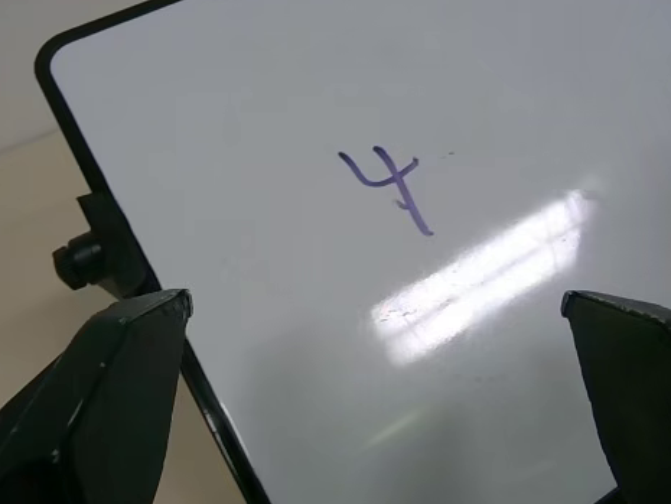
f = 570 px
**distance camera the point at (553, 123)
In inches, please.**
6.8 inches

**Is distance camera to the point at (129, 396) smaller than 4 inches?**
Yes

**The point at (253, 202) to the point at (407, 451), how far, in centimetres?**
7.6 centimetres

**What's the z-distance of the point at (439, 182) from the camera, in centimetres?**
16.3 centimetres

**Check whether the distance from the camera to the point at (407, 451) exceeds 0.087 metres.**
Yes

